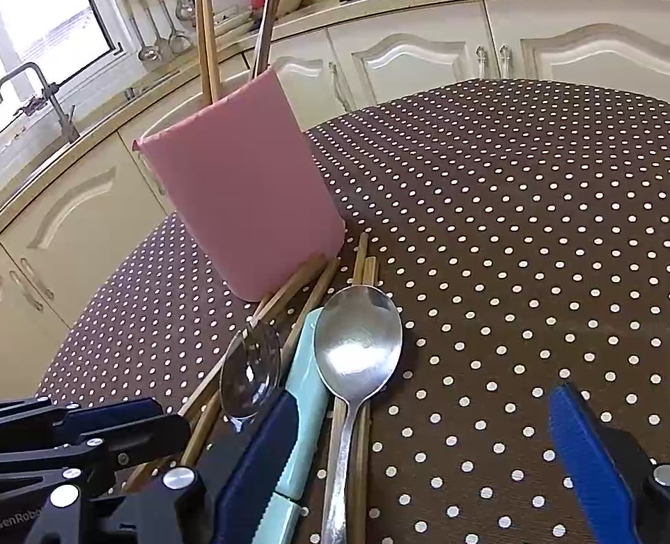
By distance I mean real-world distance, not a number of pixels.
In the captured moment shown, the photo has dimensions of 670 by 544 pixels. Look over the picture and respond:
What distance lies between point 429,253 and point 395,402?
0.281 feet

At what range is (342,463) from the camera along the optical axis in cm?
13.7

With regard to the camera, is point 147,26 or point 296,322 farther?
point 147,26

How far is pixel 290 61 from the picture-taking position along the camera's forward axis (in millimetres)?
1037

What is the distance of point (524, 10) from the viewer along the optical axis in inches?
20.64

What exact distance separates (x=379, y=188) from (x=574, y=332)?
17.2 cm

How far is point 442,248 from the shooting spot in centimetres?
21.4

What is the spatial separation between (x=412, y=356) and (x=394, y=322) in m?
0.017

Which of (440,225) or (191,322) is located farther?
(191,322)

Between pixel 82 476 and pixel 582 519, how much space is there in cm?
16.3

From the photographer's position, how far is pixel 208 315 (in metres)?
0.257

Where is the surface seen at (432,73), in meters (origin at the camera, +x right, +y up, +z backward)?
(0.173, 0.386, -0.754)

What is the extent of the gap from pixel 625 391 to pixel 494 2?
65.9cm

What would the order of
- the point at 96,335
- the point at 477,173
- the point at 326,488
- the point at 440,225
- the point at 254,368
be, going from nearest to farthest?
the point at 326,488 → the point at 254,368 → the point at 440,225 → the point at 477,173 → the point at 96,335

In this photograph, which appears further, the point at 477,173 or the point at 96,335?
the point at 96,335

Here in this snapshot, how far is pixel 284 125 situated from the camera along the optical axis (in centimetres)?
20.5

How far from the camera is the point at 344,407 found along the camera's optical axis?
0.160 m

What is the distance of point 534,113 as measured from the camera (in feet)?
0.951

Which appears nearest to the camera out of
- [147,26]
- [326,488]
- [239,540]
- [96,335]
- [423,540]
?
[239,540]

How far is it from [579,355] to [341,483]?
9.7cm

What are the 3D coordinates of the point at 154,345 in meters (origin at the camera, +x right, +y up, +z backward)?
(-0.119, -0.046, -0.260)

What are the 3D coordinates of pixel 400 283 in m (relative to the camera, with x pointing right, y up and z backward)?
(0.032, -0.006, -0.207)

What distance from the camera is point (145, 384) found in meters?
0.233
